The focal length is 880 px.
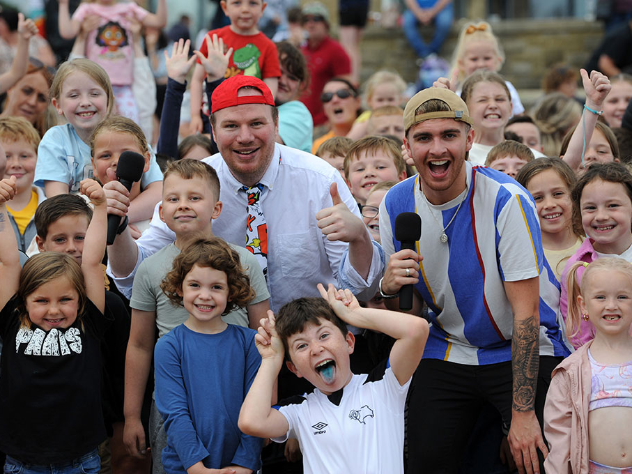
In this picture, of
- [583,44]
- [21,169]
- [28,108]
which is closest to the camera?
[21,169]

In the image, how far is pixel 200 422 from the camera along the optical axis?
4.04 m

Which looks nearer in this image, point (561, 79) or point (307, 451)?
point (307, 451)

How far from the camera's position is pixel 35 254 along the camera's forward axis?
171 inches

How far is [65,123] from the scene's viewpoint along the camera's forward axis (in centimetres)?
576

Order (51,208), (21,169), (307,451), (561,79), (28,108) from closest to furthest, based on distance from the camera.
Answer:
(307,451) < (51,208) < (21,169) < (28,108) < (561,79)

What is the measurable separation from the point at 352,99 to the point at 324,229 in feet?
12.5

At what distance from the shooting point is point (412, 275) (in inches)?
155

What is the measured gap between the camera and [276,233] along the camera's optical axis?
473 cm

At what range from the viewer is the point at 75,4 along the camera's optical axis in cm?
983

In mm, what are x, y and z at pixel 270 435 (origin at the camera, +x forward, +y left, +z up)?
(3886, 200, -875)

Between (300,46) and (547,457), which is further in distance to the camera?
(300,46)

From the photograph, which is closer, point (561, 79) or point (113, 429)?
point (113, 429)

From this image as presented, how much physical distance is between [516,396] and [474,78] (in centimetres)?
292

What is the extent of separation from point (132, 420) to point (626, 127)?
14.6ft

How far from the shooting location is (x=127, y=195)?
14.1 ft

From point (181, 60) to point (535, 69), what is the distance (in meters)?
8.17

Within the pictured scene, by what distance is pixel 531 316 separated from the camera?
4.12 meters

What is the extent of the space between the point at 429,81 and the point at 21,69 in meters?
5.54

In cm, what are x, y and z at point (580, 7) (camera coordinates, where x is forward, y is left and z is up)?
(1396, -418, 362)

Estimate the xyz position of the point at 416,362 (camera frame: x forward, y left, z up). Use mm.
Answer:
(3921, -446, -556)

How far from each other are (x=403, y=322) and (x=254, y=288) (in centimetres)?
83

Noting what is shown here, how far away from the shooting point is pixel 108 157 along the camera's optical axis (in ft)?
16.3
